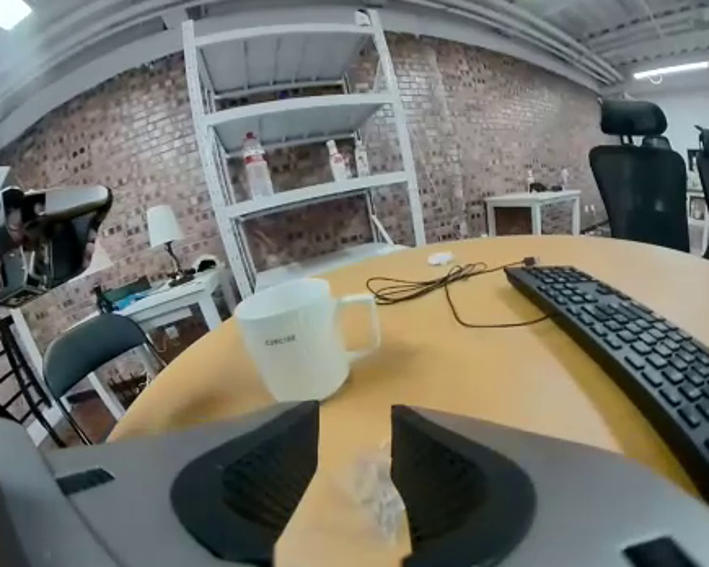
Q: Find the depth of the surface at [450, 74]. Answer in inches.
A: 65.2 in.
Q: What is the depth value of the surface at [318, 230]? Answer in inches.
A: 67.2 in.
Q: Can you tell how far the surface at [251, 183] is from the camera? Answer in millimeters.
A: 1040 mm.
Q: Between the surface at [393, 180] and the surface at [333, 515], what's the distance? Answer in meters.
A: 1.243 m.
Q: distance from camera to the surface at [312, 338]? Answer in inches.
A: 7.7 in.
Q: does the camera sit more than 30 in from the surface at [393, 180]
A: Yes.
